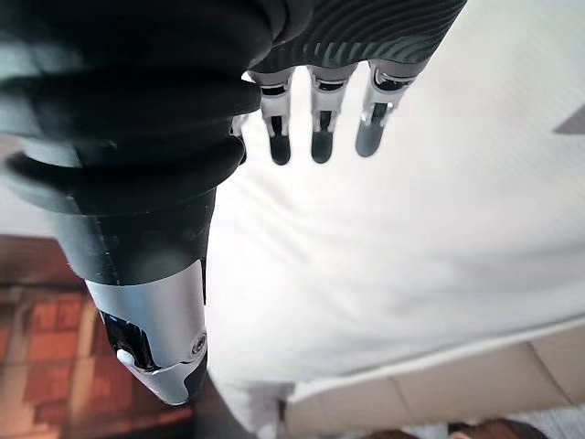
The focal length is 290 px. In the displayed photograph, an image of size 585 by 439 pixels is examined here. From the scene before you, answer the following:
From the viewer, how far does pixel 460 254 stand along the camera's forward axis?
0.959ft

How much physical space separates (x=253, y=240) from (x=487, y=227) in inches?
14.15

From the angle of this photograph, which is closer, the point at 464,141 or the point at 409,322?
the point at 464,141

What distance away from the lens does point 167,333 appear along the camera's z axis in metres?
0.075

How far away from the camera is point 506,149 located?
0.782ft

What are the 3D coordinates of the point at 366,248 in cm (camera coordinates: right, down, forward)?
(10.8, 1.8, 35.2)

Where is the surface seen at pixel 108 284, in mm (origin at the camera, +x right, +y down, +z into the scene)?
(-38, 11, 64)

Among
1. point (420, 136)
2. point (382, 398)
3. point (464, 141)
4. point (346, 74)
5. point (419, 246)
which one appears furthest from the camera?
point (382, 398)

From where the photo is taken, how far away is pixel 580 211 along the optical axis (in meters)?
0.224

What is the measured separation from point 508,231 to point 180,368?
0.297m

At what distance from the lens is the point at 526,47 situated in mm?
215

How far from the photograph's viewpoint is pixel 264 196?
50.5 centimetres

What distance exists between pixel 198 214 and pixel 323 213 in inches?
13.48

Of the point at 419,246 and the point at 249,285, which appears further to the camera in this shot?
the point at 249,285

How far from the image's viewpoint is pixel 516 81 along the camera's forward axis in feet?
0.731

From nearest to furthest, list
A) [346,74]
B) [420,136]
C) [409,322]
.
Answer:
1. [346,74]
2. [420,136]
3. [409,322]

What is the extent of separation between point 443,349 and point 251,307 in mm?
316

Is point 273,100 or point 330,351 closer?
point 273,100

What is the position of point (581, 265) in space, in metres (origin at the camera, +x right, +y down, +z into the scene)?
(0.266, 0.028, 0.251)

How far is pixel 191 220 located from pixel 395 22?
0.083m

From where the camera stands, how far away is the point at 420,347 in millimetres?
398

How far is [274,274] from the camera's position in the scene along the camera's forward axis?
48.3 cm

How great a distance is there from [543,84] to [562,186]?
7.9 cm
